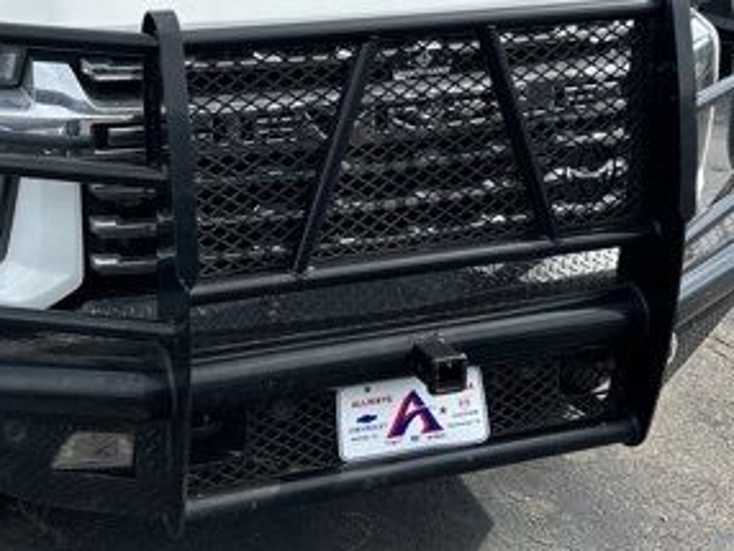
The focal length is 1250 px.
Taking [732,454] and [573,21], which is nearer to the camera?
[573,21]

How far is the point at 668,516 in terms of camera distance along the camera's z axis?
334 centimetres

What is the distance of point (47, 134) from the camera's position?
230cm

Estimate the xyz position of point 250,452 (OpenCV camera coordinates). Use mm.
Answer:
(-228, 342, 2439)

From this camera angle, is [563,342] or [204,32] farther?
[563,342]

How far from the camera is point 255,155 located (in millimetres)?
2270

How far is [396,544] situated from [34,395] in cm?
123

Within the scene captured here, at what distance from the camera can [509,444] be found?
2626 mm

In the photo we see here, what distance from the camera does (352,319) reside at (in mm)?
2433

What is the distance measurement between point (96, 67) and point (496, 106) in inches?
30.6

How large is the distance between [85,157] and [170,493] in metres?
0.65

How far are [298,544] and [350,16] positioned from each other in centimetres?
142

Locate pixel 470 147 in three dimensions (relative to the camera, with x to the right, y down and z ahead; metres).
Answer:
(0.20, -0.25, 2.46)

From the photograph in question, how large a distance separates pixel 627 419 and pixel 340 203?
829 mm

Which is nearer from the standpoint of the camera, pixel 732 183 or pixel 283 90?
pixel 283 90

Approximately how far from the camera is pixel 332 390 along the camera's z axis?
7.90ft

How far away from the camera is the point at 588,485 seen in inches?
137

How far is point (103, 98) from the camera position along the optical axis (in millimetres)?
2307

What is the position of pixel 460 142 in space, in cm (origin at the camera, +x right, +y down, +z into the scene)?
(18, -26, 245)

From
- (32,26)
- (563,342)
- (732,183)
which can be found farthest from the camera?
(732,183)

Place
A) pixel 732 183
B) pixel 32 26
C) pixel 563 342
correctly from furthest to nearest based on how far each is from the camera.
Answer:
pixel 732 183, pixel 563 342, pixel 32 26

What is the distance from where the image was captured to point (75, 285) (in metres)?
2.34

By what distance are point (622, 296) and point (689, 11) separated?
59 cm
